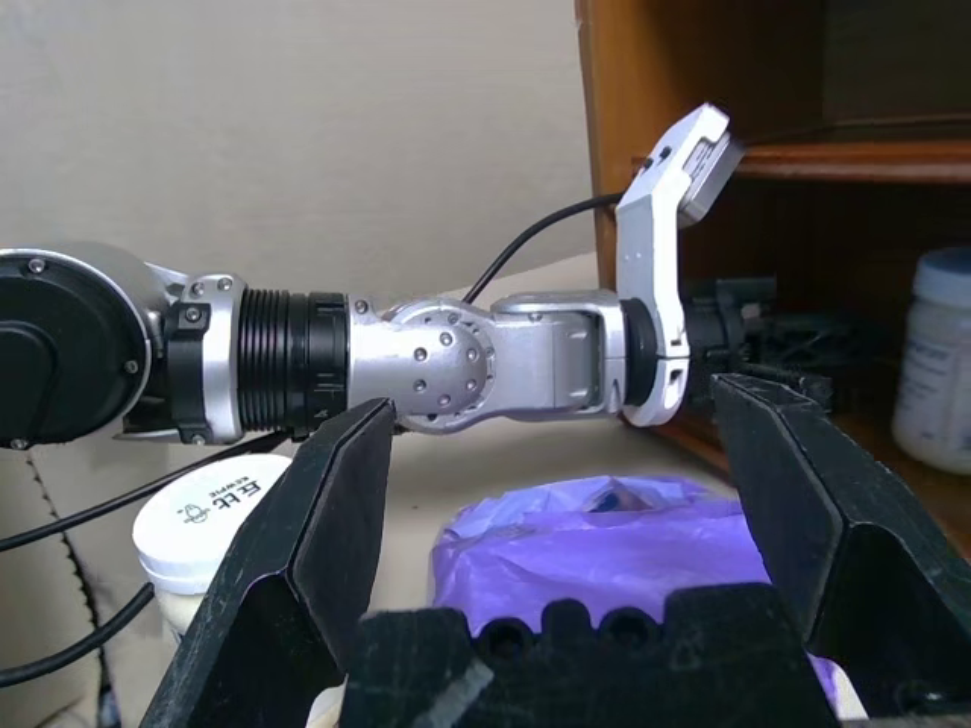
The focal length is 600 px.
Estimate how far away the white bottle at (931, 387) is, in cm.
27.2
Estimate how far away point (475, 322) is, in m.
0.23
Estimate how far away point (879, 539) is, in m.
0.07
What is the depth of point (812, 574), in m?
0.07
